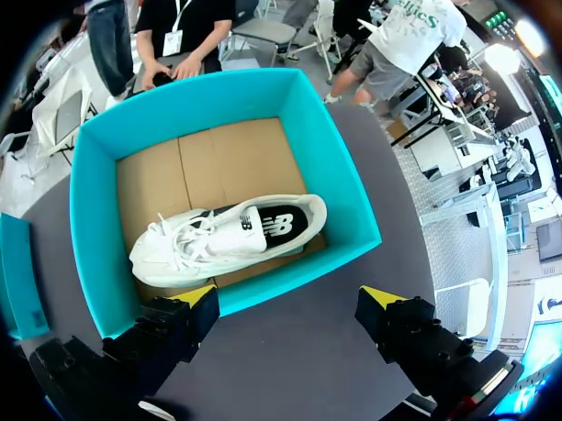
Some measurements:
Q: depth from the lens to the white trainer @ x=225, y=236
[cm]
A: 21.3
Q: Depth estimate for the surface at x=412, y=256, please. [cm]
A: 40.9
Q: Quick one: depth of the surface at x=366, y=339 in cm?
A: 32.6
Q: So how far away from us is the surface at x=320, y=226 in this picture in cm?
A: 22.8
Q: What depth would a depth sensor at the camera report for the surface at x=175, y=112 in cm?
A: 25.2
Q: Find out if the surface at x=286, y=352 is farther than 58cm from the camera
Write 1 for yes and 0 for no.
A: 0
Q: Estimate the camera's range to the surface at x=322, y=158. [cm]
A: 28.7
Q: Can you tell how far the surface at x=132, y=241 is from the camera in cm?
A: 25.9
